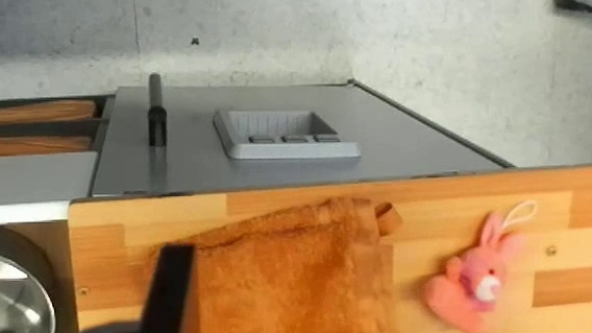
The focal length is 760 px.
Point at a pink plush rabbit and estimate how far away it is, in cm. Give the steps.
Pixel: (462, 290)
Opposite edges: (448, 323), (497, 213)
Apparent size = √((497 - 448)² + (323 - 213)²) = 120 px
True size ≈ 8.6 cm
Distance = focal length · true size / apparent size = 760 · 8.6 / 120 = 54.5 cm
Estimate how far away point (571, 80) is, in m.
1.142
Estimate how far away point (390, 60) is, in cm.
109.3
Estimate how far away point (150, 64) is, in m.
1.046
